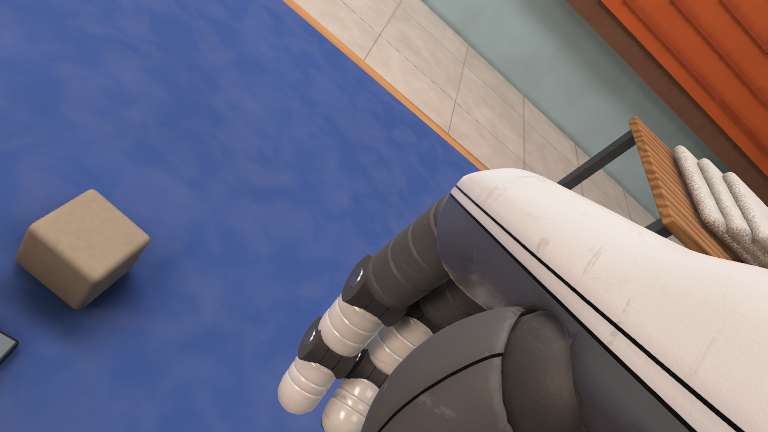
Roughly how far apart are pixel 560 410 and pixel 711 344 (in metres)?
0.03

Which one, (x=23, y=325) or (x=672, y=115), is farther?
(x=672, y=115)

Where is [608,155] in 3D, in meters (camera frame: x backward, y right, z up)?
(-2.685, 1.134, 0.306)

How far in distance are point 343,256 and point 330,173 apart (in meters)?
0.13

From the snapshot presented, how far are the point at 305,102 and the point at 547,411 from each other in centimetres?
68.8

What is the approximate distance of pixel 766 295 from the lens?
0.254 ft

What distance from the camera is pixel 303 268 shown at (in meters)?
0.56

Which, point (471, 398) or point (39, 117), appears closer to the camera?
point (471, 398)

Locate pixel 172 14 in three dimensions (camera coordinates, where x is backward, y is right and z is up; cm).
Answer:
(-66.2, -26.4, 25.1)

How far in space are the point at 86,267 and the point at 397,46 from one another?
297.8 centimetres

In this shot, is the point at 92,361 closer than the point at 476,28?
Yes

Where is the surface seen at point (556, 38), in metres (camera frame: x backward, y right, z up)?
(-3.851, 1.250, 1.286)

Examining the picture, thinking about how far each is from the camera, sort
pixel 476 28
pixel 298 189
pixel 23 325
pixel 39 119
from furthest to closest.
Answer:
pixel 476 28
pixel 298 189
pixel 39 119
pixel 23 325

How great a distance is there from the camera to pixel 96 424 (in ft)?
1.19

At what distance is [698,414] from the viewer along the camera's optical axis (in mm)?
73

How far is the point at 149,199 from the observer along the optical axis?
49.1cm

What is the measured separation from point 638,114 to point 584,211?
444.7 cm

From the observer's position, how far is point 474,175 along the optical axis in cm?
16.6

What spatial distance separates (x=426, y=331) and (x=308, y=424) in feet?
0.91

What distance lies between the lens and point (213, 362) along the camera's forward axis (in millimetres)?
442

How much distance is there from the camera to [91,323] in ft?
1.31

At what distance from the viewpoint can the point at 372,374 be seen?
0.24 m

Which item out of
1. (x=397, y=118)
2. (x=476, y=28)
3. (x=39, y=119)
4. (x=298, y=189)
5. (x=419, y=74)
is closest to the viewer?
(x=39, y=119)
